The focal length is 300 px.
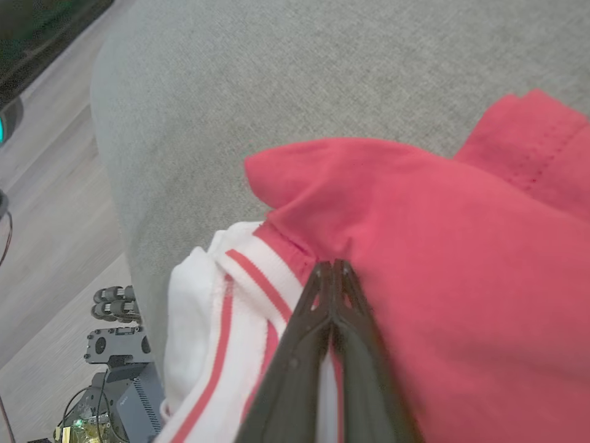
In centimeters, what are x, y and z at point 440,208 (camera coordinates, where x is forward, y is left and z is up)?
(8.3, -4.1, 0.4)

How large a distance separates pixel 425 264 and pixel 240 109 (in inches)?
5.43

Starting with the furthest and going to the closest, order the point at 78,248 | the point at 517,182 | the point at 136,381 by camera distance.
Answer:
1. the point at 78,248
2. the point at 136,381
3. the point at 517,182

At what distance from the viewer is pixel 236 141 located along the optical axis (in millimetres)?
171

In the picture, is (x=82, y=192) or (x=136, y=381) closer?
(x=136, y=381)

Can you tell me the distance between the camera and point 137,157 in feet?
0.784

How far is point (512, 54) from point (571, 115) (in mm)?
45

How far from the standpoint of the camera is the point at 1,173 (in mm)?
1397

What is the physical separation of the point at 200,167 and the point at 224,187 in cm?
2.9

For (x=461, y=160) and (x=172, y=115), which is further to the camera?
(x=172, y=115)

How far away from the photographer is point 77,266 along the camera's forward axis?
34.94 inches

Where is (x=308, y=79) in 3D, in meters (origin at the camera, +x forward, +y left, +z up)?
(0.155, -0.007, 0.070)

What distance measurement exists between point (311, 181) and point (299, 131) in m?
0.054

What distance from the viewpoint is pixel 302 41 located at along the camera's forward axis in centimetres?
16.9

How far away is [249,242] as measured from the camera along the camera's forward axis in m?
0.112

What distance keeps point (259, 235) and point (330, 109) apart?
0.227 ft

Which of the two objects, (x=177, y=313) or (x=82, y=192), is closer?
(x=177, y=313)

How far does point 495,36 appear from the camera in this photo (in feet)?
0.363

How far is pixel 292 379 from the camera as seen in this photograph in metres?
0.060

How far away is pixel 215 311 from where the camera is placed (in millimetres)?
109

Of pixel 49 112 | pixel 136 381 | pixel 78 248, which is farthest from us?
pixel 49 112

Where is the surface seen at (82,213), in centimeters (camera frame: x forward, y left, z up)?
(96.6, 63.1, 2.1)

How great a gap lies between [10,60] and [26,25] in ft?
0.040
